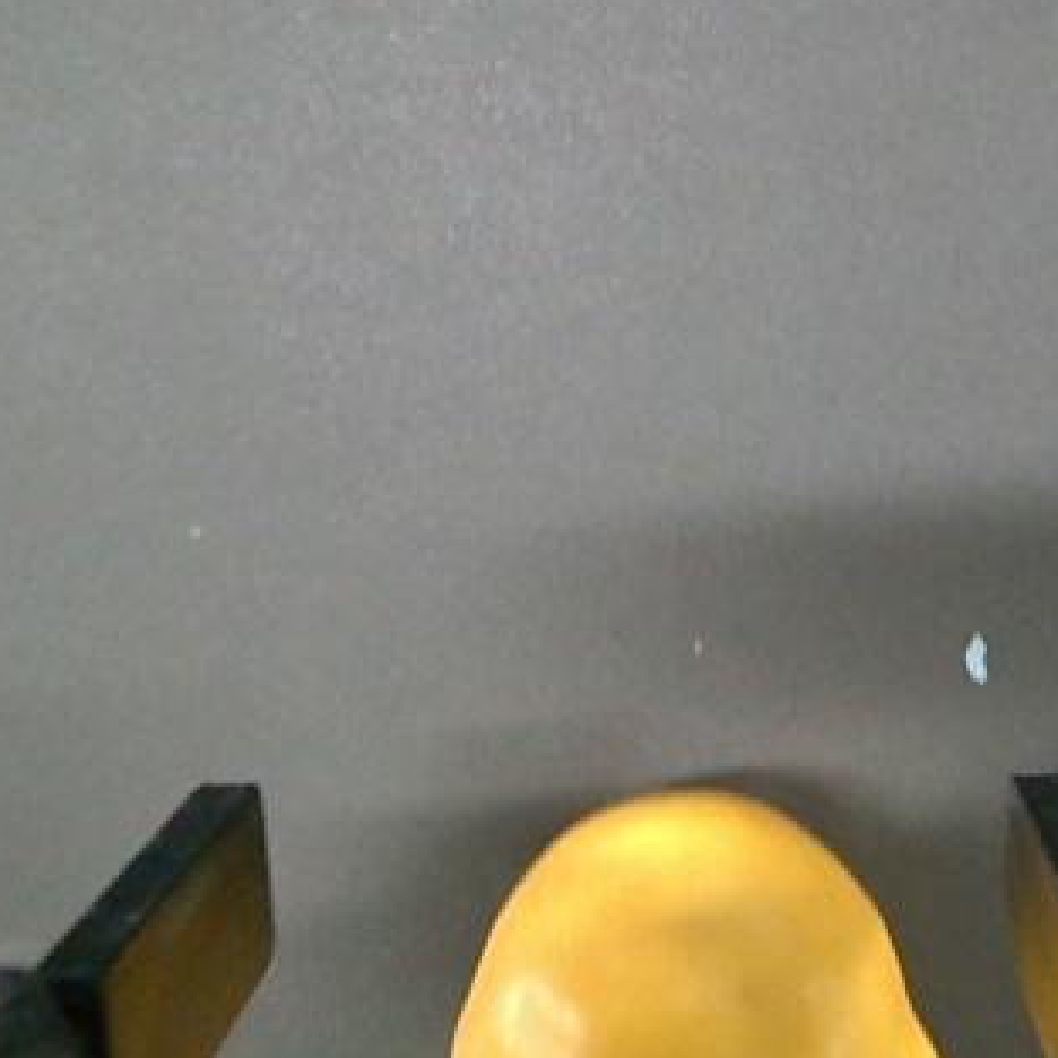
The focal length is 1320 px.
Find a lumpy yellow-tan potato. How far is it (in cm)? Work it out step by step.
Position in the image: (710, 995)
Opposite edges: (473, 981), (907, 981)
Apparent span = 907 - 473 = 434 px
Real span: about 6.0 cm
Depth = focal length * real span / apparent span = 1320 * 6.0 / 434 = 18.2 cm
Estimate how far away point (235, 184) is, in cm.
21.2
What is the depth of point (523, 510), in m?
0.21
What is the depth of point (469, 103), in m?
0.21
